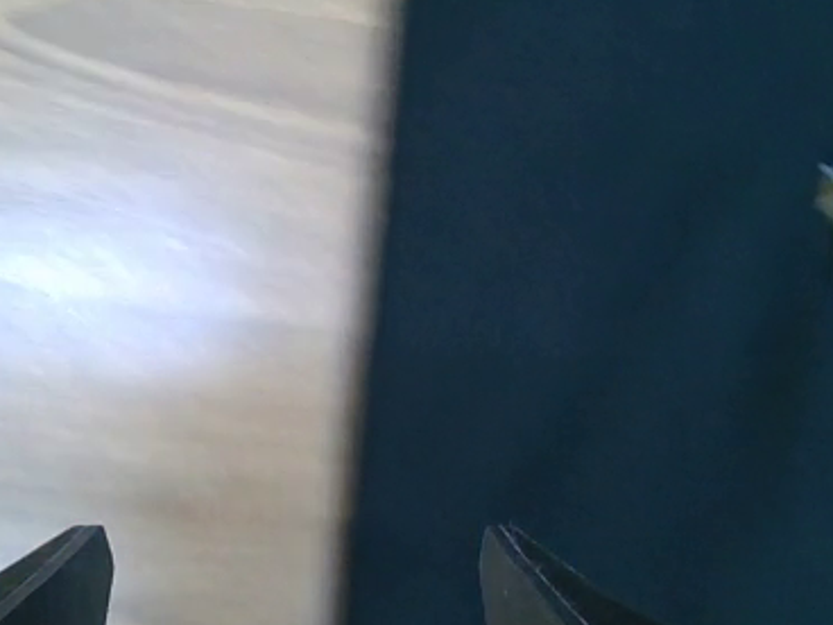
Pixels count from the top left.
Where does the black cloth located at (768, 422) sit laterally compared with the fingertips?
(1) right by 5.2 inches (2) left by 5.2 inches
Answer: 1
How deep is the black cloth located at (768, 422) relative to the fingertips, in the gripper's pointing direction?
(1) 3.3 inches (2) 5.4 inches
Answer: 1
